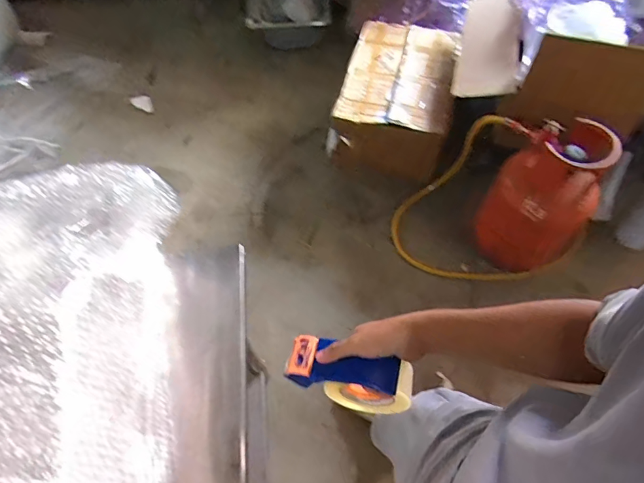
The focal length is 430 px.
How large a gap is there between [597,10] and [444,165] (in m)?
0.651

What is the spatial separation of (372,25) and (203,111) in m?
0.875

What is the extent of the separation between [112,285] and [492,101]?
4.434 ft

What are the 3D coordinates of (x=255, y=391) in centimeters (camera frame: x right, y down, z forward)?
(-19.9, 44.9, 129.3)

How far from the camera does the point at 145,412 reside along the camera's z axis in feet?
1.824

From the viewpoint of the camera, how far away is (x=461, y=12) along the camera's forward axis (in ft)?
5.773

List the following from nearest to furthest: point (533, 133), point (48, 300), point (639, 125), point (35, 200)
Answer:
point (48, 300)
point (35, 200)
point (533, 133)
point (639, 125)

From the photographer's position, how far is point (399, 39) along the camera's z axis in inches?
68.02

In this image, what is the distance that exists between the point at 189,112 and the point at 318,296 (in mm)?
1123

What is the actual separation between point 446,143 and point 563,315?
1187mm

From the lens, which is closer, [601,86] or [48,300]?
[48,300]

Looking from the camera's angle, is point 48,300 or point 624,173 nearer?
point 48,300

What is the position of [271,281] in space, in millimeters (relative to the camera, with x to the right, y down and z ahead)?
(-183, 147, 1575)

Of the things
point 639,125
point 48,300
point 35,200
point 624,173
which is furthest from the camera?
point 624,173

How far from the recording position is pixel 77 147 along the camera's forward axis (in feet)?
6.679

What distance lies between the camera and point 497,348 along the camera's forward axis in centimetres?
49.5

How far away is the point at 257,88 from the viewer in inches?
81.59

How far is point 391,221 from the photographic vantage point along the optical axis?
5.643 ft

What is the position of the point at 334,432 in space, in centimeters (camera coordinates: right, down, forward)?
(3.7, 58.1, 130.3)

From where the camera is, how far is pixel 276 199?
1826mm

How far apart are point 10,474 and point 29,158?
6.155 ft

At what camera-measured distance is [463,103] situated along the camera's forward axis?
57.01 inches

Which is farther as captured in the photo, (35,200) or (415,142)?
(415,142)
